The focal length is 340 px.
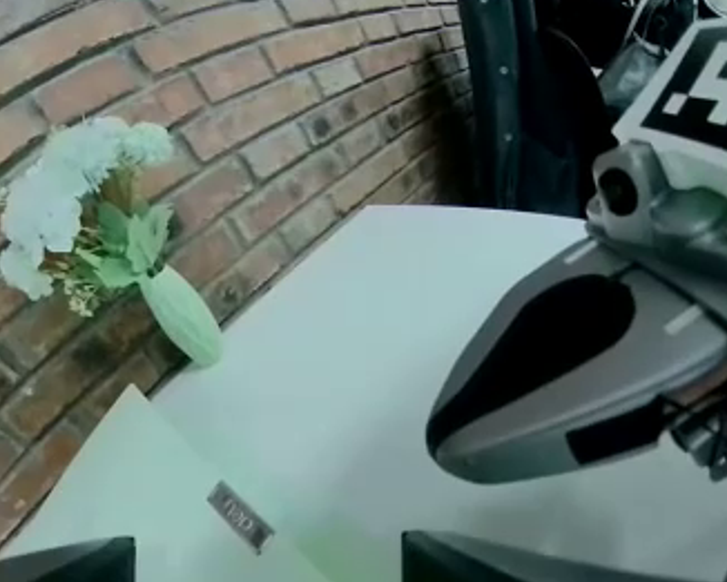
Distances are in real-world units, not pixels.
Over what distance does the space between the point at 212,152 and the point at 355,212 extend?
274 mm

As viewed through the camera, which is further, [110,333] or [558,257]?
[110,333]

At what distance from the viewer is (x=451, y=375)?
0.147m

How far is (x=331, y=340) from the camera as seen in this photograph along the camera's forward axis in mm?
347

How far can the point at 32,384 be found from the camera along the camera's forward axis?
0.745 ft

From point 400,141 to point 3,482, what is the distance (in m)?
0.833

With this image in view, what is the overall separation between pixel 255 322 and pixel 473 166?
32.26 inches

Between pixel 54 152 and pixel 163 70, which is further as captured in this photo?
pixel 163 70

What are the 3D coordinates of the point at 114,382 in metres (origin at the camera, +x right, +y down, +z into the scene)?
(-0.280, 0.096, 0.303)

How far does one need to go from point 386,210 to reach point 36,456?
23.37 inches

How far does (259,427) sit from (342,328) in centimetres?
13.5

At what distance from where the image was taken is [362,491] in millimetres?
214

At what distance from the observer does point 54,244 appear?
0.169 meters

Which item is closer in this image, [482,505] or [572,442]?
[572,442]

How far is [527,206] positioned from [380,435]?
1.907 feet

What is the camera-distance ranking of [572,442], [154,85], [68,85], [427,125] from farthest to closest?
[427,125]
[154,85]
[68,85]
[572,442]

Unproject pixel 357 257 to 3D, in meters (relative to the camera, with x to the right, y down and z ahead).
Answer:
(-0.007, -0.045, 0.463)

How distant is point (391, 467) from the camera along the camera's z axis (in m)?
0.227

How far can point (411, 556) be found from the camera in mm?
74

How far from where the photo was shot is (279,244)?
478 mm

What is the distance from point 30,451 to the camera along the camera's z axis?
219 millimetres

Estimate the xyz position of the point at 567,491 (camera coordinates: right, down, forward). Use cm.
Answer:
(14.0, 11.9, 18.9)

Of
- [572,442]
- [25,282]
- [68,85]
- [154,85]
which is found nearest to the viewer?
[572,442]
